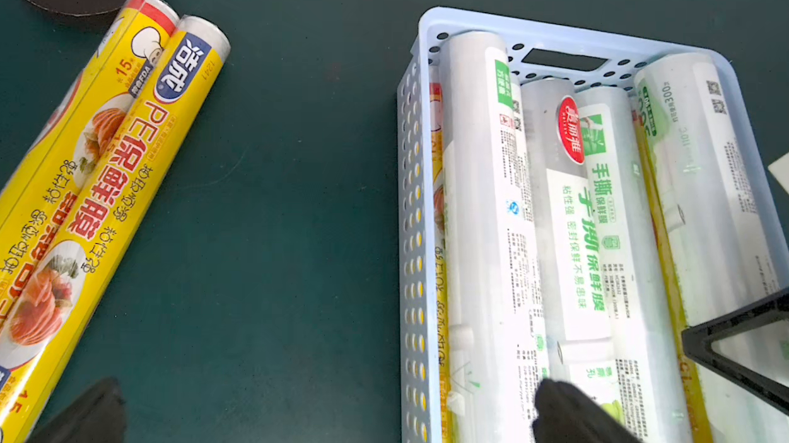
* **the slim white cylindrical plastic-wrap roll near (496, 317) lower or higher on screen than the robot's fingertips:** Higher.
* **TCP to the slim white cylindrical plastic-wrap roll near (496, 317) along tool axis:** 11.1 centimetres.
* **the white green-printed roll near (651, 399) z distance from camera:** 27.4 centimetres.
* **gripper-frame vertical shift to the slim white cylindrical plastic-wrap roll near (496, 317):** 8.8 centimetres down.
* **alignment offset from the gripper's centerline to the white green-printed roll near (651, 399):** 20.4 centimetres to the right and 16.2 centimetres down.
